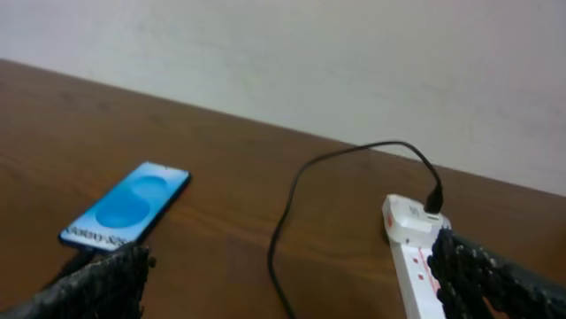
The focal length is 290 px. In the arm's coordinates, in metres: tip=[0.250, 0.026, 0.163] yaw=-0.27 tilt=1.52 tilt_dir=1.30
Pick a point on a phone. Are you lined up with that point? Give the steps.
Phone: at (128, 206)
Going straight down, the gripper lands: below the picture
Error right in the picture ≈ -0.156 m
Error up in the picture ≈ 0.204 m
Picture right, in the arm's axes = (cos(yaw), sin(yaw)) = (cos(-0.27), sin(-0.27)) = (0.964, -0.267)
Picture up, in the arm's axes = (-sin(yaw), cos(yaw)) = (0.267, 0.964)
Move = error right · picture right + error up · picture up = -0.156 · (0.964, -0.267) + 0.204 · (0.267, 0.964) = (-0.096, 0.238) m
Target = tip + move = (0.250, 0.026) + (-0.096, 0.238) = (0.154, 0.264) m
Distance to move = √((-0.096)² + 0.238²) = 0.257 m
Lined up (within 0.02 m)? 0.257 ≥ 0.02, so no
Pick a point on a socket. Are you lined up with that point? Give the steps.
Socket: at (416, 258)
Going straight down, the gripper lands: below the picture
Error right in the picture ≈ 0.179 m
Error up in the picture ≈ 0.168 m
Picture right, in the arm's axes = (cos(yaw), sin(yaw)) = (cos(-0.27), sin(-0.27)) = (0.964, -0.267)
Picture up, in the arm's axes = (-sin(yaw), cos(yaw)) = (0.267, 0.964)
Move = error right · picture right + error up · picture up = 0.179 · (0.964, -0.267) + 0.168 · (0.267, 0.964) = (0.217, 0.114) m
Target = tip + move = (0.250, 0.026) + (0.217, 0.114) = (0.467, 0.140) m
Distance to move = √(0.217² + 0.114²) = 0.245 m
Lined up (within 0.02 m)? 0.245 ≥ 0.02, so no
